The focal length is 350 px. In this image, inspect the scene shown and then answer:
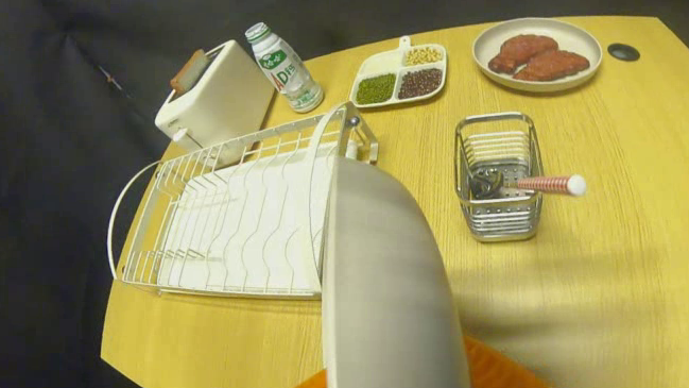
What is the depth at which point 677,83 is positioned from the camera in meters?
0.300

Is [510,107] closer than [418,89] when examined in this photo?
Yes

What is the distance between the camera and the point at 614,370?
188mm

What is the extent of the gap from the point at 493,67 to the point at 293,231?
1.284ft

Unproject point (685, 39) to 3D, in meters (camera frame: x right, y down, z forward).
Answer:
(0.796, -0.472, 0.456)

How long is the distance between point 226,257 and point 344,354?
44.3 cm

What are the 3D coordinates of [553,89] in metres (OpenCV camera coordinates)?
(0.269, -0.165, 0.384)

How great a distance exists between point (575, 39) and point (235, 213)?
2.059 ft

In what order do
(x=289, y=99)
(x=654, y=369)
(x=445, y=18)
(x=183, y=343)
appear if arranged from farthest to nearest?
(x=445, y=18)
(x=289, y=99)
(x=183, y=343)
(x=654, y=369)

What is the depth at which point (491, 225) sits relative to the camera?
300 mm

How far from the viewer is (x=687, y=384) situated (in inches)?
5.34

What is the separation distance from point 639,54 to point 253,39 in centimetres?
61.7

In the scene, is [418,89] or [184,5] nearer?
[418,89]

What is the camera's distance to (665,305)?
19.3 centimetres

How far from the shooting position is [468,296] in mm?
302

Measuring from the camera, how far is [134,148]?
99.4cm

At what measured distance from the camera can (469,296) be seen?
0.301 meters

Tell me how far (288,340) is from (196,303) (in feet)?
0.633

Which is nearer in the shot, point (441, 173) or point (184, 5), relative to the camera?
point (441, 173)

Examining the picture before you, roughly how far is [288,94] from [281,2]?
314mm

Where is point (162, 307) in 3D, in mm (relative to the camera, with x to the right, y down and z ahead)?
(-325, 212, 512)

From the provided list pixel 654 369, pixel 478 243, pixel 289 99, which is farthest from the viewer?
pixel 289 99

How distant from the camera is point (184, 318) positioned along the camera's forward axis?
471mm
